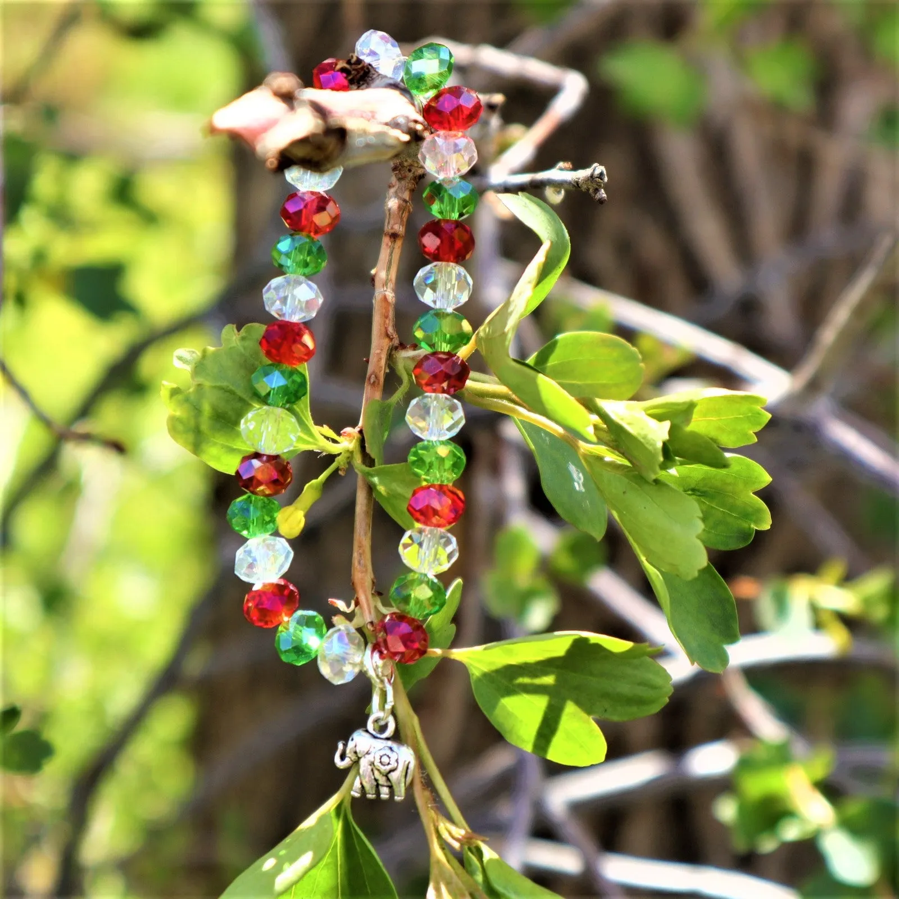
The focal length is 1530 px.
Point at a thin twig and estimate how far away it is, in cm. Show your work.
Pixel: (380, 361)
Edge pixels: (366, 620), (402, 159)
Apparent span = √((402 - 366)² + (620 - 159)²) = 462 px
Physical span ≈ 6.3 cm
Distance = focal length × physical span / apparent span = 1530 × 6.3 / 462 = 20.9 cm
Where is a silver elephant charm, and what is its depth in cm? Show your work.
Pixel: (377, 763)
Edge pixels: (341, 740), (407, 786)
Apparent span = √((407 - 341)² + (786 - 740)²) = 80 px
Physical span ≈ 1.1 cm
Distance = focal length × physical span / apparent span = 1530 × 1.1 / 80 = 21.0 cm
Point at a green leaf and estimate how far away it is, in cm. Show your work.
Pixel: (519, 308)
Edge pixels: (526, 196), (537, 412)
Apparent span = √((537 - 526)² + (412 - 196)²) = 216 px
Physical span ≈ 2.8 cm
Distance = focal length × physical span / apparent span = 1530 × 2.8 / 216 = 19.8 cm
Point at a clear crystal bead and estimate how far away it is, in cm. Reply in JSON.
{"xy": [292, 298], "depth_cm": 21.8}
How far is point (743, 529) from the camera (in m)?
0.226
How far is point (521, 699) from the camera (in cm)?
22.4
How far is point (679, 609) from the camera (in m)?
0.220
